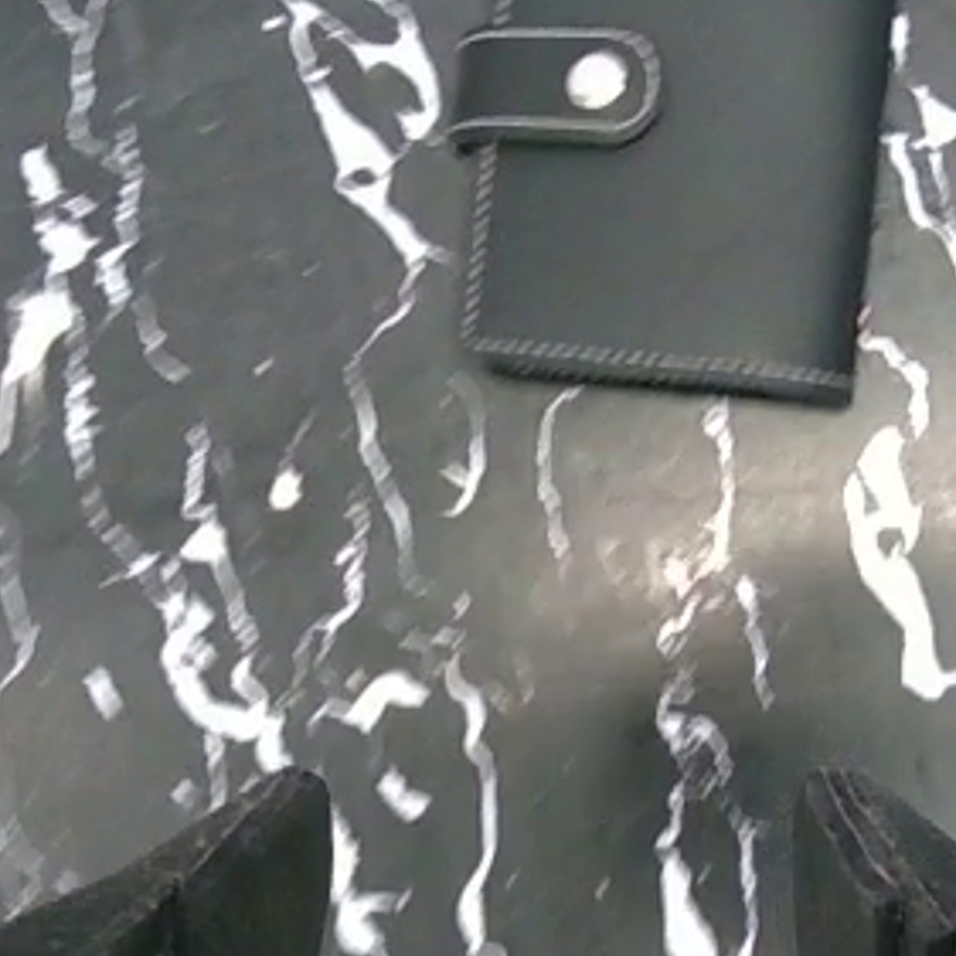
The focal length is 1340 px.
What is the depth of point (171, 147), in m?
0.278
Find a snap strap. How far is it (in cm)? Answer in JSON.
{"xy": [552, 83], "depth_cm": 24.7}
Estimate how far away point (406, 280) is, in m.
0.273
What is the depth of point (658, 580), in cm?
27.0
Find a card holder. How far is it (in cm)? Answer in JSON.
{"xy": [682, 100], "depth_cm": 24.7}
